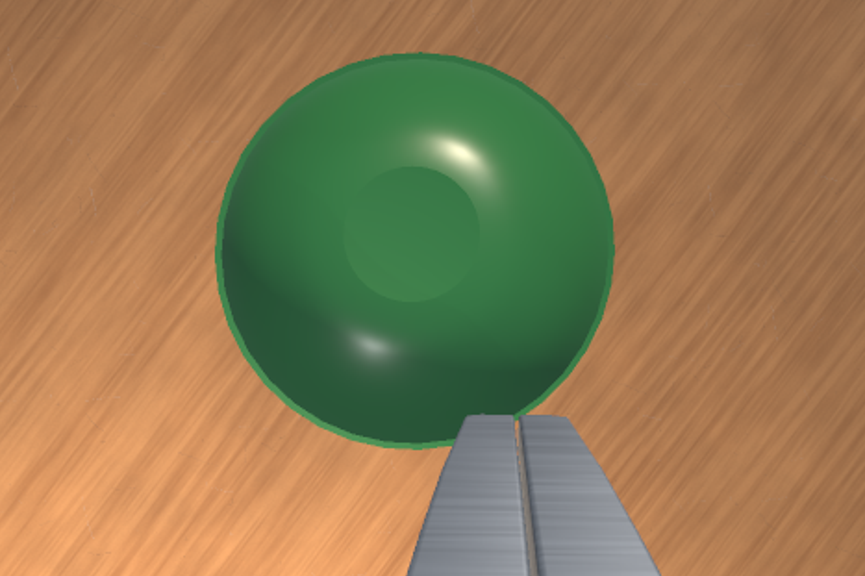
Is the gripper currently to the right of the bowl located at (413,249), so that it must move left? Yep
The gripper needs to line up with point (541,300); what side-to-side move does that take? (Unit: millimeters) 33 mm right
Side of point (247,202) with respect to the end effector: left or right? Left
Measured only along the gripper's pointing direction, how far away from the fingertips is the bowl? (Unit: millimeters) 310 mm
